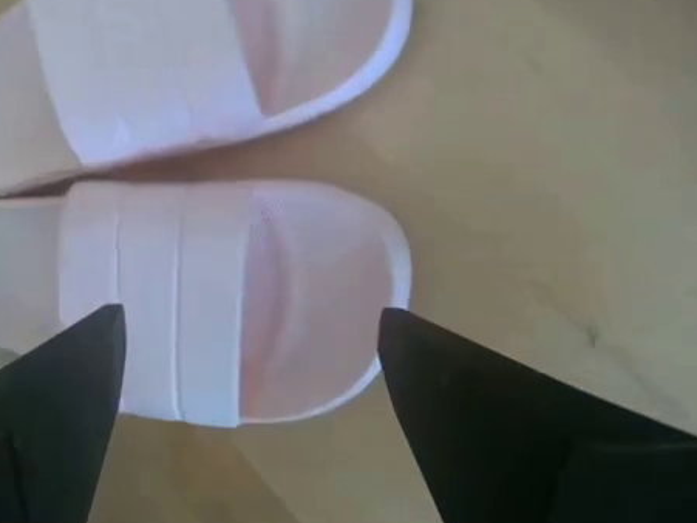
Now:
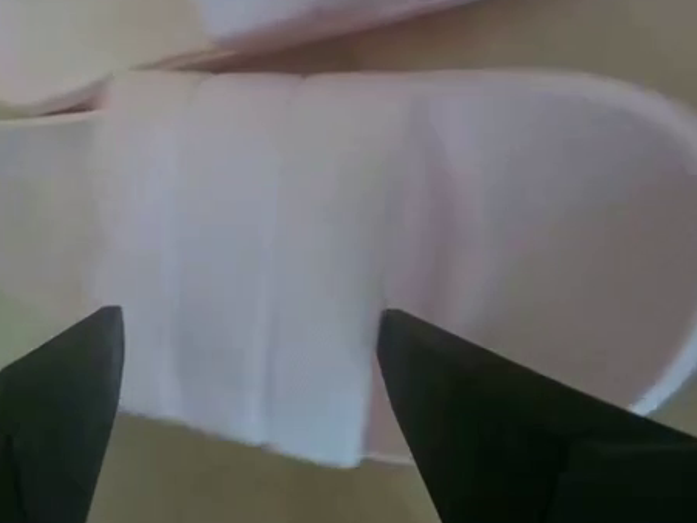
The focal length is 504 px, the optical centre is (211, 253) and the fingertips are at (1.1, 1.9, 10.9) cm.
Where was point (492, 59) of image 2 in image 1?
[282, 172]
